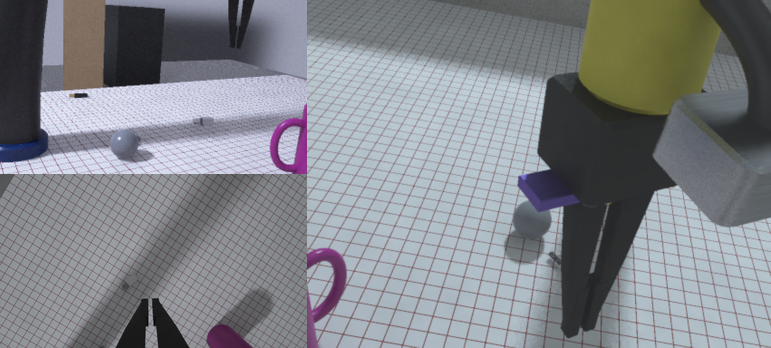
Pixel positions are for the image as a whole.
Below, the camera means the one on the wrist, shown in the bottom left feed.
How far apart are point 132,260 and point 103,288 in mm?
87

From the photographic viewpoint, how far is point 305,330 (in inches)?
12.32

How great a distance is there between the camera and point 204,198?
29.2 cm

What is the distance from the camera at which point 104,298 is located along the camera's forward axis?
29.4cm

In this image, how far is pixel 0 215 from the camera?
280 mm

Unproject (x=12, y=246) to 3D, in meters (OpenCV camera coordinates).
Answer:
(-0.290, -0.029, 0.283)

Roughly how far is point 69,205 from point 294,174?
0.484 meters

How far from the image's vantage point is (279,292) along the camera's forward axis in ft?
1.007

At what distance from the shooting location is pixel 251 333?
309 millimetres

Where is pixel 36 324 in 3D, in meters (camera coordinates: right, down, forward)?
(-0.249, 0.135, 0.292)

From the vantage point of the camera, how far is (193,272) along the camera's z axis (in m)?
0.298

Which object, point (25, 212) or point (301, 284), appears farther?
point (301, 284)

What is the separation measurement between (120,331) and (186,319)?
0.148 meters

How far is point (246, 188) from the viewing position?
294 mm

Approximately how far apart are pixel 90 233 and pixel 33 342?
26.5 cm

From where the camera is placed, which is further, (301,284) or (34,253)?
(301,284)

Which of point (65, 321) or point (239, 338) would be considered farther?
point (65, 321)
